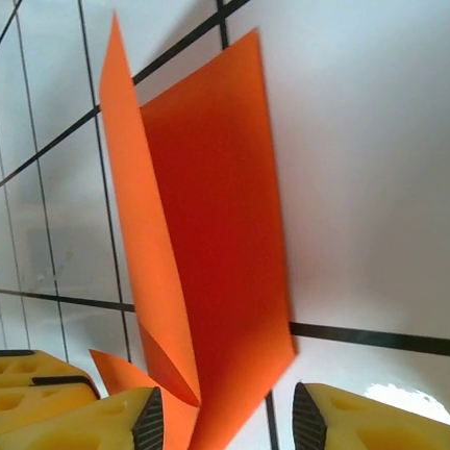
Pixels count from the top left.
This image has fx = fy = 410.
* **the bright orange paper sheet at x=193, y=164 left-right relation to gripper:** left
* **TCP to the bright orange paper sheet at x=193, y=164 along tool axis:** 0.080 m
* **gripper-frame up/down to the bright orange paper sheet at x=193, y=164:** 0.035 m up
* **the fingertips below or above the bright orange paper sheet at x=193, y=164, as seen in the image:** below
